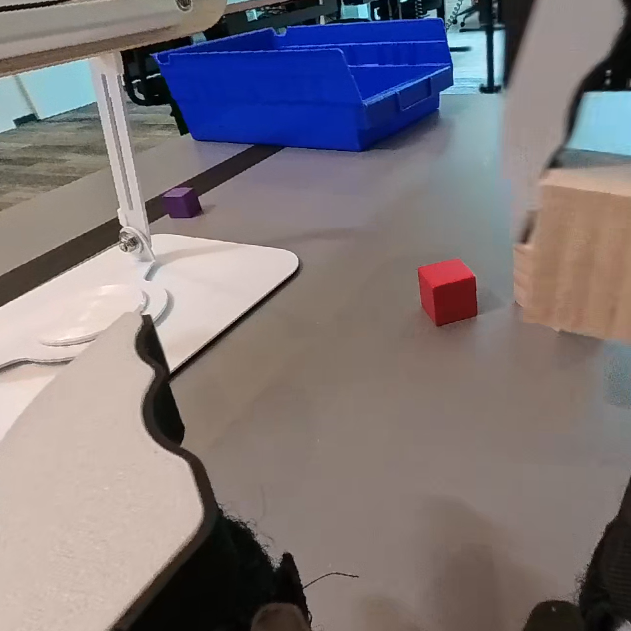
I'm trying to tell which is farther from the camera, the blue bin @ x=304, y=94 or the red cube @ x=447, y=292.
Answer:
the blue bin
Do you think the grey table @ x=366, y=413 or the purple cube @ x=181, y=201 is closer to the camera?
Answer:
the grey table
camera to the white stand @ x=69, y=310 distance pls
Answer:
36.3 centimeters
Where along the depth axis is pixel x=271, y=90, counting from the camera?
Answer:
60.4 centimeters
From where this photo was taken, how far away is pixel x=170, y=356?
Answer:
31.0 centimeters
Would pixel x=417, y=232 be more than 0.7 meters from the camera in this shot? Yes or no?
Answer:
no
